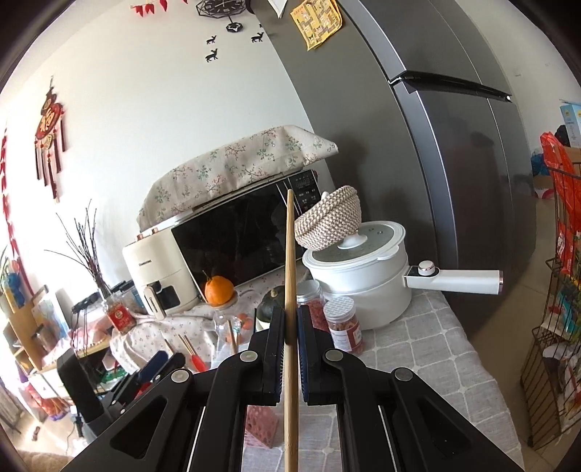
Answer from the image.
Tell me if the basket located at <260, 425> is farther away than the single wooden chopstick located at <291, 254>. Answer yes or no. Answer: Yes
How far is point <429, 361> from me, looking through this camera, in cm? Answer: 30.7 centimetres
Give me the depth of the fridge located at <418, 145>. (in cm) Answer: 40.7 centimetres
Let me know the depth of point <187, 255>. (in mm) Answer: 596 millimetres
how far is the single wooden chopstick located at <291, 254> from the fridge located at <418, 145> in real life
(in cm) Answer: 45.6 centimetres
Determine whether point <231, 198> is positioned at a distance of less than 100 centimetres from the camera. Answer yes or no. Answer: Yes
